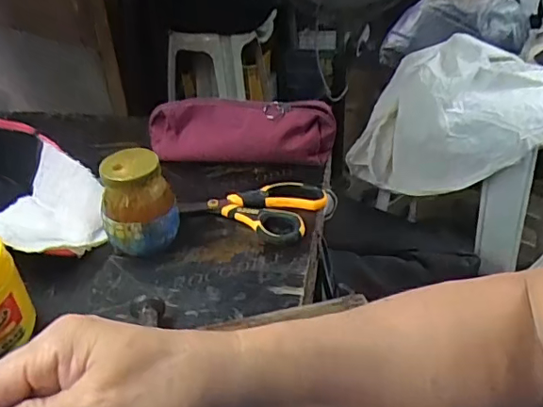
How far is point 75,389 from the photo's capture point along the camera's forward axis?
23.1 cm

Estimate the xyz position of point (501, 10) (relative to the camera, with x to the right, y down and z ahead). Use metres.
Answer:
(0.627, -0.527, 1.472)

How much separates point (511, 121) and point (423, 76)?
0.198 metres

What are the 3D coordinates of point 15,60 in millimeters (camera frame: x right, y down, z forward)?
(-815, -455, 1716)

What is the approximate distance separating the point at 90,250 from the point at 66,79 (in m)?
1.233

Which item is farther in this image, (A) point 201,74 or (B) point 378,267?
(A) point 201,74

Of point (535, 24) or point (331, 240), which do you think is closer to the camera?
point (331, 240)

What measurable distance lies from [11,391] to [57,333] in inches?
1.18

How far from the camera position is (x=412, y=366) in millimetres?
290

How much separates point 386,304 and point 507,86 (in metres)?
0.899

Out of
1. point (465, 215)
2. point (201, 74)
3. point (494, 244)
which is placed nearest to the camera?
point (494, 244)

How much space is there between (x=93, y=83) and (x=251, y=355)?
4.993 ft

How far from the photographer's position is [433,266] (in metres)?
1.035

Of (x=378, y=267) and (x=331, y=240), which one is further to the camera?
(x=331, y=240)

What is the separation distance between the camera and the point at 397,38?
60.89 inches

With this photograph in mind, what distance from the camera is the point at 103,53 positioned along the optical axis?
1566mm

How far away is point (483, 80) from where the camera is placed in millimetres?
1068

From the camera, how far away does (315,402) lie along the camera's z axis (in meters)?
0.280

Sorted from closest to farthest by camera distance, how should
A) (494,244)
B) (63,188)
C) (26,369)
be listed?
1. (26,369)
2. (63,188)
3. (494,244)

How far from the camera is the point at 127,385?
232 millimetres

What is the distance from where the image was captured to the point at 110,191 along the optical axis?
495 millimetres

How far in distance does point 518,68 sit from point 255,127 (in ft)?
2.449

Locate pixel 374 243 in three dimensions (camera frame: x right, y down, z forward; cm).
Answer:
(22.5, 8.7, 117.2)
